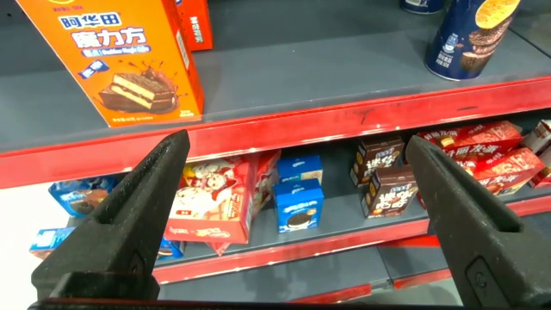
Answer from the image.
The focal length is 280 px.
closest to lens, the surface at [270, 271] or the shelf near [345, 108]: The shelf near [345, 108]
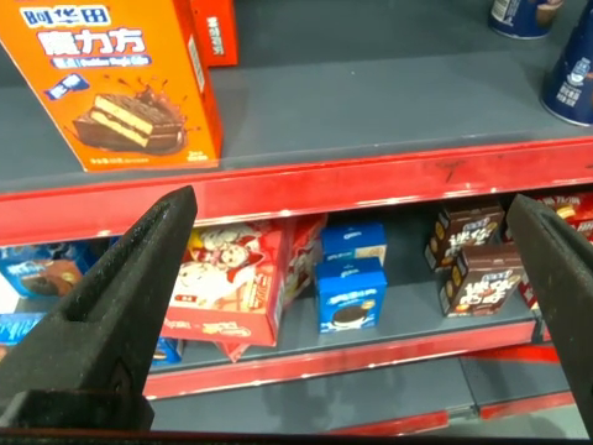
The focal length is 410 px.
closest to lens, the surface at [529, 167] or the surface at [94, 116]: The surface at [94, 116]
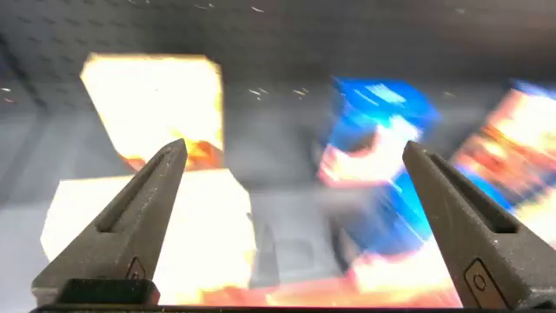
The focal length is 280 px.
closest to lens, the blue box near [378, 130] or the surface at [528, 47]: The blue box near [378, 130]
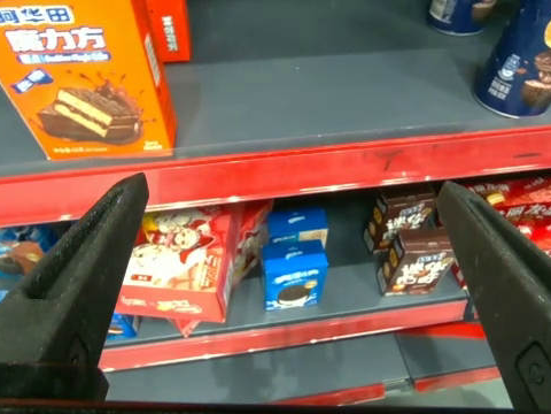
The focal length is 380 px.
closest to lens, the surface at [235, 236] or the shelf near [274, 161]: The shelf near [274, 161]
